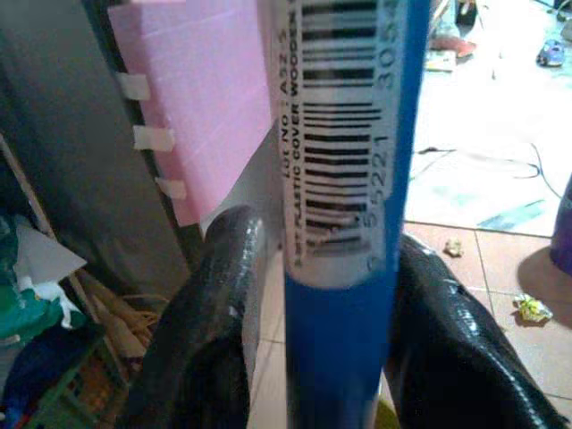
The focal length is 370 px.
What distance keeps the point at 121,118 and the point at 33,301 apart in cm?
29.9

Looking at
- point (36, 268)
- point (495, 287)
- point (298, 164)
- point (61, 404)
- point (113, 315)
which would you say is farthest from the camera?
point (495, 287)

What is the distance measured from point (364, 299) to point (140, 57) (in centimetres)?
51.8

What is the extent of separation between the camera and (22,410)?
614 mm

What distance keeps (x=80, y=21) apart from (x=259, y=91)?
435 mm

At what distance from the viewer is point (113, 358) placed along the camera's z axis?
0.822 metres

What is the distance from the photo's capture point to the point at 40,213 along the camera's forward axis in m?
0.634

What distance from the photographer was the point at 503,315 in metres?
0.949

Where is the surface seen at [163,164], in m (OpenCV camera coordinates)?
(-0.194, -0.077, 0.575)

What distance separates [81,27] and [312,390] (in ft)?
1.831

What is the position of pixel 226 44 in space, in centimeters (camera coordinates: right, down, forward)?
(-11.0, -31.7, 67.7)

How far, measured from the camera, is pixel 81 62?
50.1 centimetres

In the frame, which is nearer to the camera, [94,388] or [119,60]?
[119,60]

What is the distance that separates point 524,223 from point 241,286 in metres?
1.362

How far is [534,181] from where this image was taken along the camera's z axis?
4.342 feet

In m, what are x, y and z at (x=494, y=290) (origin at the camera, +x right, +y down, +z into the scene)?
(0.586, 0.217, 1.004)

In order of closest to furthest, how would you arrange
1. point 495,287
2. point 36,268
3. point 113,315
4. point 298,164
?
point 298,164 → point 36,268 → point 113,315 → point 495,287

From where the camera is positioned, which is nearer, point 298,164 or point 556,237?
point 298,164

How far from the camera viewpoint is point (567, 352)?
867 mm

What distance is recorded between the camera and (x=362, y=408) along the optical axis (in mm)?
73

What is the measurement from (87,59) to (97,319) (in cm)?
53.5

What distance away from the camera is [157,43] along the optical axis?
491 millimetres

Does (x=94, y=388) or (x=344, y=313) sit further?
(x=94, y=388)
